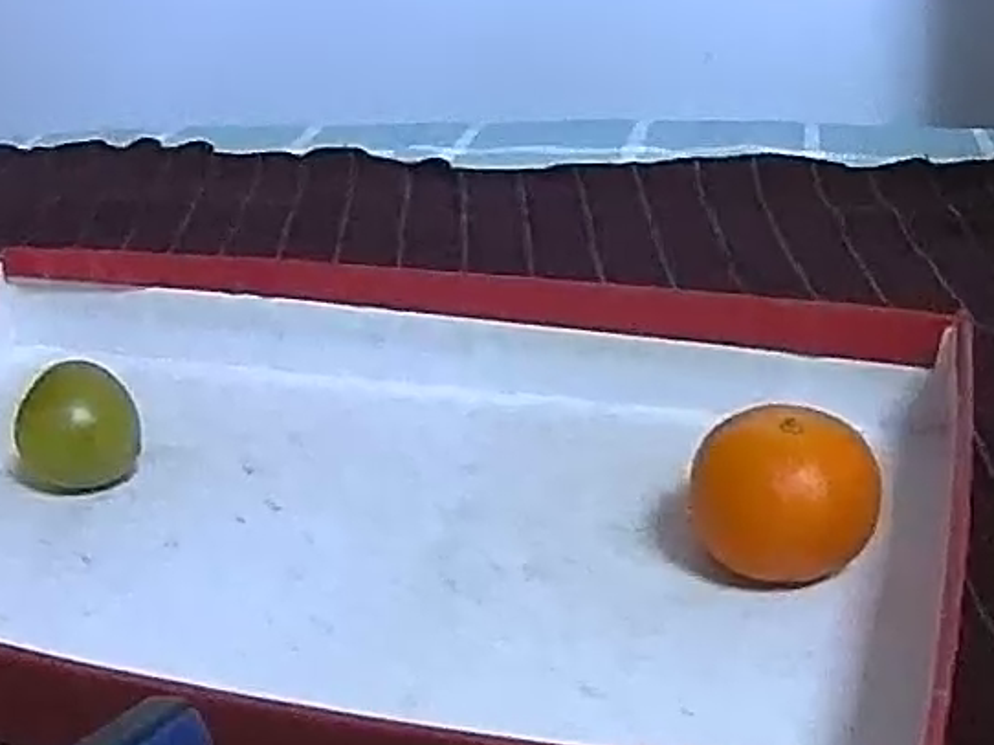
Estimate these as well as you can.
Without touching the camera, which way should the orange at (785, 483) be moved sideways so that it's centred horizontally in the frame? Format: JSON
Answer:
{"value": "left"}
To get to the green fruit at (72, 417) in this view, which way must the orange at (785, 483) slide, left or right? Format: JSON
Answer:
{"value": "left"}
in the frame, does the red-rimmed white tray at (398, 533) sit left or right of the orange at (785, 483)? Format: JSON
Answer:
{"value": "left"}
Estimate the width of the orange at (785, 483): is it below 10cm? Format: JSON
Answer:
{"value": true}
